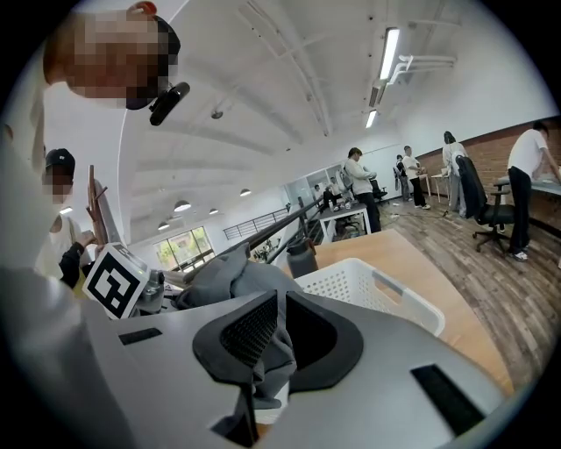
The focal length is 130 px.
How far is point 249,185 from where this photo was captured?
5.932 metres

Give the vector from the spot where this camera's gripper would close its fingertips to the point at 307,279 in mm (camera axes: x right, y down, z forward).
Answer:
(65, 69, 188)

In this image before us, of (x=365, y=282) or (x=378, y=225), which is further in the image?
(x=378, y=225)

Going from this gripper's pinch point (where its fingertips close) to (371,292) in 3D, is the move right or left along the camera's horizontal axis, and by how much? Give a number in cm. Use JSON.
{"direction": "right", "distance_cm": 19.5}

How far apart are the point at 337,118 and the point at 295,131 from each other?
4.849ft

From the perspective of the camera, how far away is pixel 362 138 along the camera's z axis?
4.046 m

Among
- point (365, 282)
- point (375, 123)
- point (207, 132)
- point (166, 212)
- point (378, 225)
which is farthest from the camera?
point (166, 212)

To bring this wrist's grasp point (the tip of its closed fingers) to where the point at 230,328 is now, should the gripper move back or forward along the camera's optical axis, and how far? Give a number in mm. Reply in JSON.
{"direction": "back", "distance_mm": 42}

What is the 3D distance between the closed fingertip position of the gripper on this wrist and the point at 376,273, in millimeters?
221

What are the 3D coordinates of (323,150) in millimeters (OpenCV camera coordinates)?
(1622, -3048, 4753)

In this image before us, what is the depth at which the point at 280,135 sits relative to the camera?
3892 millimetres

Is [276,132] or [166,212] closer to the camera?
[276,132]

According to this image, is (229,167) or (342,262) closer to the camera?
(342,262)

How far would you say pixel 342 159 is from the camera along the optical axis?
460.4 centimetres

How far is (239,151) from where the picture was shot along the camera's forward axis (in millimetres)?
3952

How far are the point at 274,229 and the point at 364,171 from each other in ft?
6.375

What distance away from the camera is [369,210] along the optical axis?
1890mm

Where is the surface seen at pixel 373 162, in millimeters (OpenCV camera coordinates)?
(3415, -2398, 4110)

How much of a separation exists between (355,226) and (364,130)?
4.002 meters

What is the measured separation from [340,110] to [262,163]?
3639 mm

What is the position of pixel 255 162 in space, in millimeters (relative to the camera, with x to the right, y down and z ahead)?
(-1103, -2654, 5128)

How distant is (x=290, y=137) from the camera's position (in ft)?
13.606

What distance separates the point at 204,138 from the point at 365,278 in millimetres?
3900

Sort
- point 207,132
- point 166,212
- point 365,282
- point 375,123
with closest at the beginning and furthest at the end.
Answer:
point 365,282 → point 207,132 → point 375,123 → point 166,212

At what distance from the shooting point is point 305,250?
56.9cm

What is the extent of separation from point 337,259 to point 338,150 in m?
5.288

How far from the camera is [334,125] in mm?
3979
